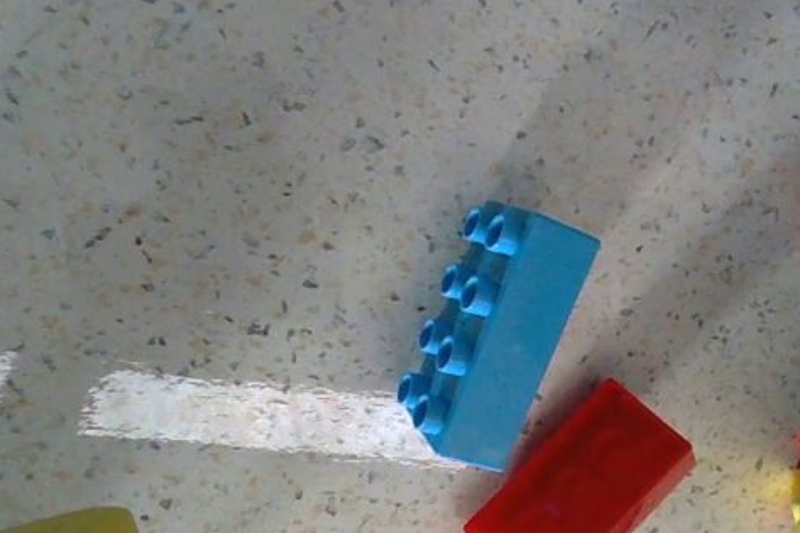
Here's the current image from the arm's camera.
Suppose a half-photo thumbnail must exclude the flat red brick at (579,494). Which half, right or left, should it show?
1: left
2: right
1
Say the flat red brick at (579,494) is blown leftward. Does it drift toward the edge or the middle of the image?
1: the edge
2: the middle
2
